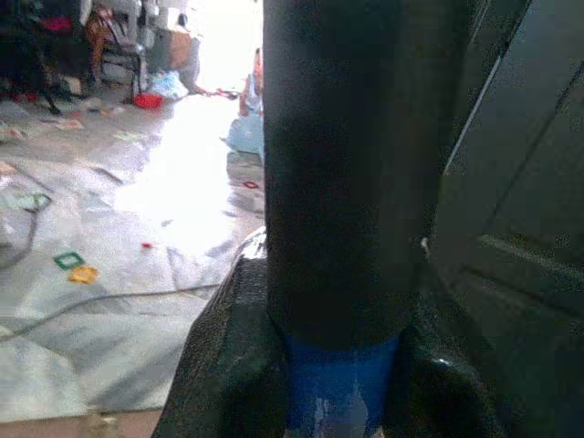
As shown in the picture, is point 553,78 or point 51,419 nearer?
point 553,78

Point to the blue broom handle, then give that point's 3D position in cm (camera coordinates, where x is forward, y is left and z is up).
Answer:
[339,382], at (6.2, -0.8, -2.8)

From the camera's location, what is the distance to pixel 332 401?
0.06 meters

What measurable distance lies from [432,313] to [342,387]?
0.02 meters

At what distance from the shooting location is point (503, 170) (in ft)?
2.46

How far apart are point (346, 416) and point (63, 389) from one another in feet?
3.55

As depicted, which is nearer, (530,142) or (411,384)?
(411,384)

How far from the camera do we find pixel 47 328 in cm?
102.9

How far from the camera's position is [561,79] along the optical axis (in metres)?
0.66

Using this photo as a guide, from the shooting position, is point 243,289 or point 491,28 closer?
point 243,289

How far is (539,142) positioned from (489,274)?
299mm

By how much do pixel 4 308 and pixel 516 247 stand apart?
4.381ft

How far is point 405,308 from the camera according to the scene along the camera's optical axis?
6.0 cm

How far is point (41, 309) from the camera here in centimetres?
107.3

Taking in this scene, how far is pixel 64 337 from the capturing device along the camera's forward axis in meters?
1.02

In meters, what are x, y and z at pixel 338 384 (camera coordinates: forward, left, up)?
(0.062, -0.008, -0.028)

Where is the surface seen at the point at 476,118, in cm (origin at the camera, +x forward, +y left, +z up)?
(73.6, -36.5, 19.2)

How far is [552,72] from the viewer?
66.4 cm
